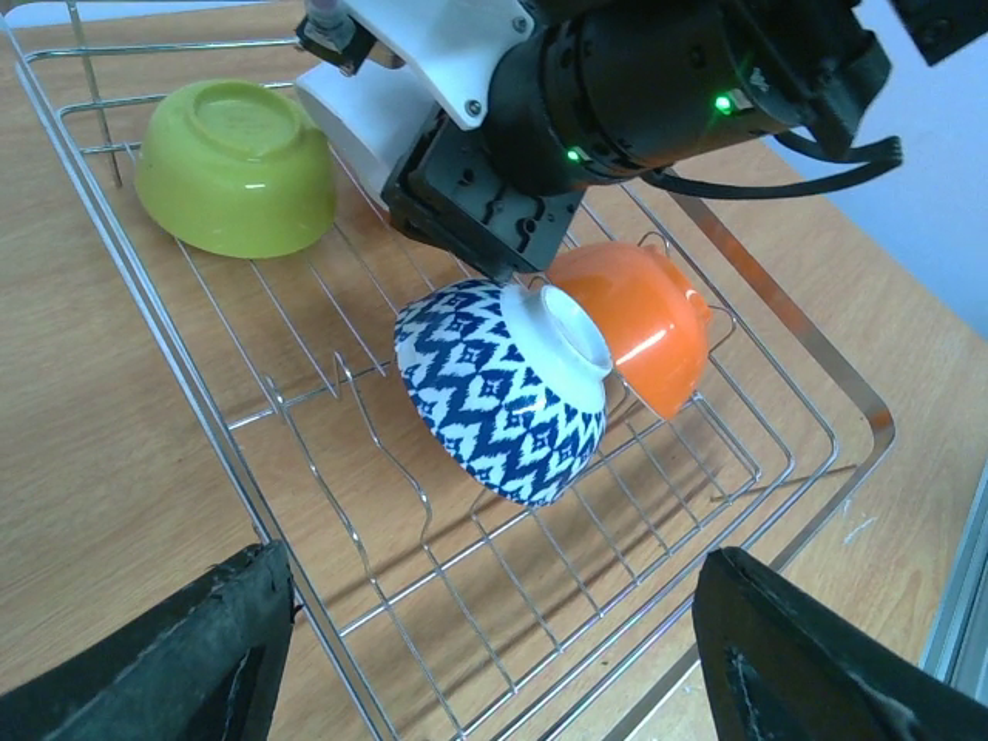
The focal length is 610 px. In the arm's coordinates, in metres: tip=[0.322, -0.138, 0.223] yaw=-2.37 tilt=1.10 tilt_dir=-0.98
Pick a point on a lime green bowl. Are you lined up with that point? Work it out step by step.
Lime green bowl: pixel (236, 167)
Going straight down, the gripper lands at: (326, 712)
Error right in the picture ≈ -0.095 m
Error up in the picture ≈ 0.236 m
Picture right, in the arm's axes = (cos(yaw), sin(yaw)) = (cos(-2.37), sin(-2.37)) = (-0.717, -0.697)
Picture up, in the arm's axes = (-sin(yaw), cos(yaw)) = (0.697, -0.717)
Move = error right × picture right + error up × picture up = -0.095 × (-0.717, -0.697) + 0.236 × (0.697, -0.717) = (0.233, -0.103) m
Target = tip + move = (0.322, -0.138) + (0.233, -0.103) = (0.555, -0.241) m
Distance to move = √(0.233² + (-0.103)²) = 0.255 m
Lined up (within 0.02 m)? 0.255 ≥ 0.02, so no
